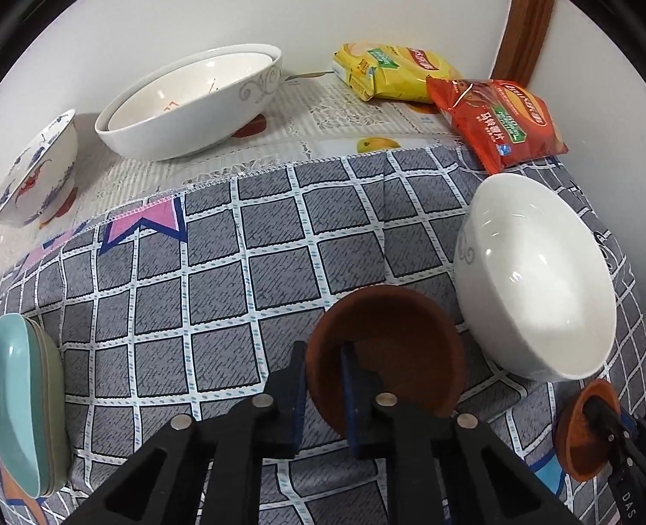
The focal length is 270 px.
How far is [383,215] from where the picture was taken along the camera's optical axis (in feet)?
0.563

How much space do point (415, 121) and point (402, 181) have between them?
0.117m

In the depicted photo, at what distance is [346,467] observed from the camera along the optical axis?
3.77 inches

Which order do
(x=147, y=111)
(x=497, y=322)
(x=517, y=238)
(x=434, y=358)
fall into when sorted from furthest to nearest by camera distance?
(x=147, y=111), (x=517, y=238), (x=434, y=358), (x=497, y=322)

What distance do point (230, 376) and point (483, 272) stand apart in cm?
13.1

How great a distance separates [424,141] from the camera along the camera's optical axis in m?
0.213

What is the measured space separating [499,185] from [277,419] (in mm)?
158

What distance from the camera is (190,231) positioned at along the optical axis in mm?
165

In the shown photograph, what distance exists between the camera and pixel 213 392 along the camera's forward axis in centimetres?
12.0

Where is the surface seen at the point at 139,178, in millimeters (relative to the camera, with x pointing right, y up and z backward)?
(-178, 86, -204)

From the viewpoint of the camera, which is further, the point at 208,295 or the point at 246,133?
the point at 246,133

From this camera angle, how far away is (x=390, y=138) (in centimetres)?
21.3

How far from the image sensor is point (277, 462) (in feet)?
0.316

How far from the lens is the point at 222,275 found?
15.2cm

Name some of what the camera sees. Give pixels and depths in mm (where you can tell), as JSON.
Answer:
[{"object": "brown bowl", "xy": [404, 349], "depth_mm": 126}, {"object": "small painted bowl", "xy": [38, 172]}, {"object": "wooden post", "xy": [527, 29]}, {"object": "red chip bag", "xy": [499, 121], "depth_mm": 176}, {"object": "grey checked cloth", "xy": [249, 257], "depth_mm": 155}, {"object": "large white bowl", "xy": [538, 284], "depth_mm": 134}]

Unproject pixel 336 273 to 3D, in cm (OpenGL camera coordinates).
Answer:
(0.8, -0.6, -15.2)

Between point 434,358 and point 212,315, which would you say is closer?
point 434,358

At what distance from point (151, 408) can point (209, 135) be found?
0.654 ft
